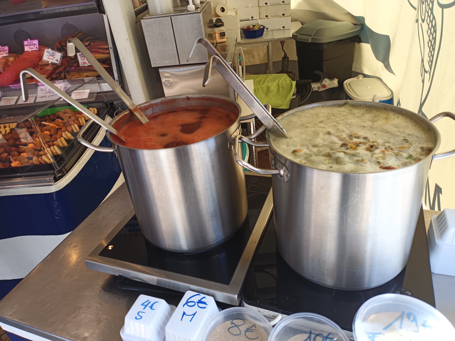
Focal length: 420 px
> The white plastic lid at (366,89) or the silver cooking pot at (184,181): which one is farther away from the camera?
the white plastic lid
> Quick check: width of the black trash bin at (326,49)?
about 0.54 meters
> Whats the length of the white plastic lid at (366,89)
about 0.31 meters
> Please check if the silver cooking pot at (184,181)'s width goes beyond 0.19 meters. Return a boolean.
true
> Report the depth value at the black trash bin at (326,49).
about 2.99 meters
